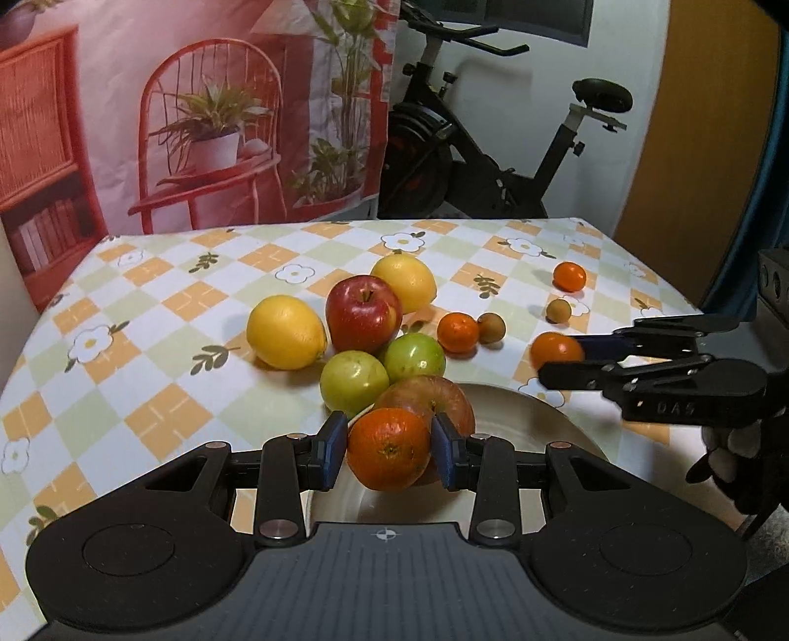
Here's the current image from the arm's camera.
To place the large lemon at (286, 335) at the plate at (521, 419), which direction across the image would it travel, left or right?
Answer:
Right
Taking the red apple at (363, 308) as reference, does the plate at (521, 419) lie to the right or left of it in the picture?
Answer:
Right
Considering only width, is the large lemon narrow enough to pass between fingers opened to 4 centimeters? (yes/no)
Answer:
No
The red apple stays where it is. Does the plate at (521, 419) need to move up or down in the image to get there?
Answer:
Up
